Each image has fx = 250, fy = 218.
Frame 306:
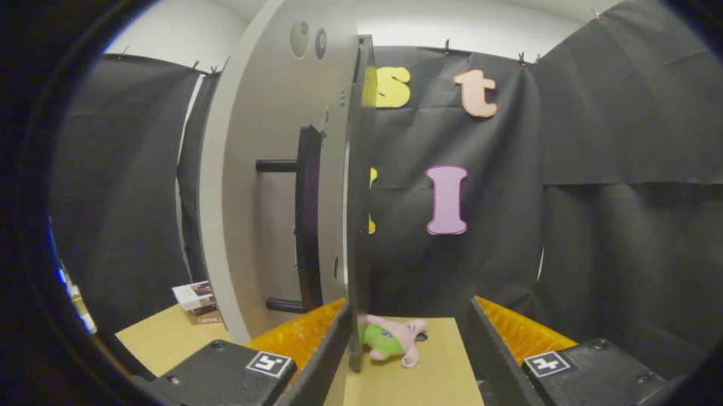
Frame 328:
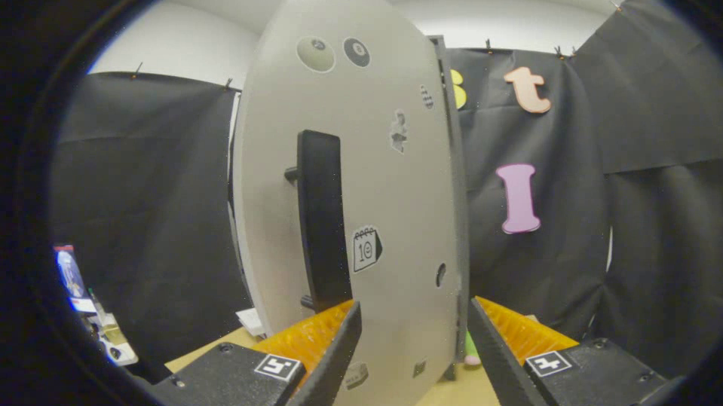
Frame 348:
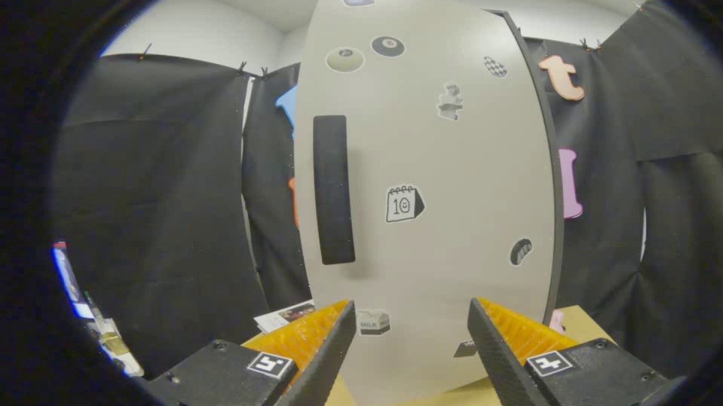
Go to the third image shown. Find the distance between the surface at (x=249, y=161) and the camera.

The surface at (x=249, y=161) appears at a camera distance of 1024 millimetres.

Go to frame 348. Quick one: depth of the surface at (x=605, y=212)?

The surface at (x=605, y=212) has a depth from the camera of 626 millimetres.

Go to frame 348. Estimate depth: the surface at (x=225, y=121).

Along the camera's viewing axis, the surface at (x=225, y=121) is 960 millimetres out.

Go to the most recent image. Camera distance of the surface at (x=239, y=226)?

The surface at (x=239, y=226) sits 973 millimetres from the camera.

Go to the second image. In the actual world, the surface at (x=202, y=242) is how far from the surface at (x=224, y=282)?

The estimated distance from the surface at (x=224, y=282) to the surface at (x=202, y=242) is 233 millimetres.

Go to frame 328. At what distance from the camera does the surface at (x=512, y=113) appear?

Seen from the camera, the surface at (x=512, y=113) lies at a depth of 823 millimetres.

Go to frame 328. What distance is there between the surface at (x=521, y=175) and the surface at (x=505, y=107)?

Going straight from the surface at (x=521, y=175) to the surface at (x=505, y=107) covers 342 millimetres.

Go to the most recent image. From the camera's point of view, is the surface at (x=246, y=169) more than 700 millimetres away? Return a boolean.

true

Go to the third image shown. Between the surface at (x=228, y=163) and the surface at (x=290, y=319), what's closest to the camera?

Between the surface at (x=228, y=163) and the surface at (x=290, y=319), the one more in the foreground is the surface at (x=290, y=319).

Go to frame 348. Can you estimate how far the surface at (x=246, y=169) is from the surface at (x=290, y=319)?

Measured point to point, the surface at (x=290, y=319) and the surface at (x=246, y=169) are 740 millimetres apart.

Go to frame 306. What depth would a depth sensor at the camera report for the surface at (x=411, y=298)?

In camera coordinates, the surface at (x=411, y=298) has a depth of 1029 millimetres.

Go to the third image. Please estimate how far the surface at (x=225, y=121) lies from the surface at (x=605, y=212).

As the crow flies, the surface at (x=225, y=121) to the surface at (x=605, y=212) is 1702 millimetres.

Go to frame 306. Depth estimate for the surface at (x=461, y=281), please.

The surface at (x=461, y=281) has a depth from the camera of 976 millimetres.

